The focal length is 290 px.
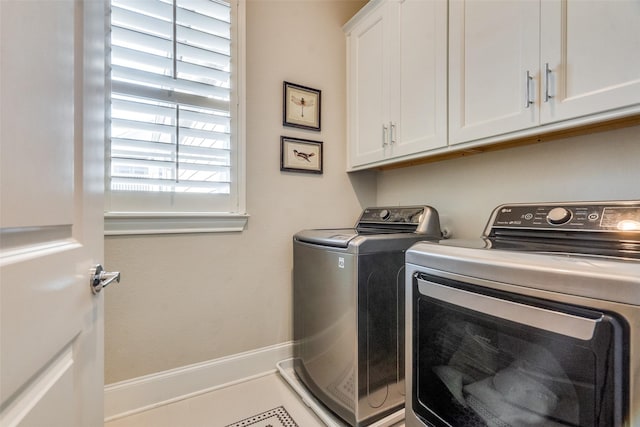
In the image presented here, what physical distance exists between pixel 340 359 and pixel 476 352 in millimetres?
675

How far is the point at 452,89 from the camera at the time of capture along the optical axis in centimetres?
142

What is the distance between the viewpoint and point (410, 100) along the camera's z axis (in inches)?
64.3

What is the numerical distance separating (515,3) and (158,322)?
2196 mm

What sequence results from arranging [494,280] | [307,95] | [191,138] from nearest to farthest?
[494,280] < [191,138] < [307,95]

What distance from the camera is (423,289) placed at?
97cm

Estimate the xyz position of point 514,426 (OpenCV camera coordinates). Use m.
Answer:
(0.50, 0.55, 0.76)

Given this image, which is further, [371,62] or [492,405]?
[371,62]

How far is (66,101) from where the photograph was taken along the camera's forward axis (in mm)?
611

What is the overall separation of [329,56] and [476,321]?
1.93 m

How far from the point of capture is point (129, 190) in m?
1.49

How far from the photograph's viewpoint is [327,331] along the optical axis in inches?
57.1

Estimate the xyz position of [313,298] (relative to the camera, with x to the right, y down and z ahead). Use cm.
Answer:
(-3, 46, 158)

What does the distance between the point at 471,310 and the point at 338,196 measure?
4.55ft

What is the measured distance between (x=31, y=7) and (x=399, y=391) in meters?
1.72

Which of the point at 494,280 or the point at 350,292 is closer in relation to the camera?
the point at 494,280

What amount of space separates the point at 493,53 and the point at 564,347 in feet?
3.81

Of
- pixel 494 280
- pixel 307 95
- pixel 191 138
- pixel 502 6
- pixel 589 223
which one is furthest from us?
pixel 307 95

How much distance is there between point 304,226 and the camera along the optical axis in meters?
1.99

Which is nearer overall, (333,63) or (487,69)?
(487,69)

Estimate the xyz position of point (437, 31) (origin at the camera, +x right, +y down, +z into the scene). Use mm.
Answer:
(586, -908, 1471)

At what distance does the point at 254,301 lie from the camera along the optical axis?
183 cm

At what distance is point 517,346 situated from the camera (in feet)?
2.46
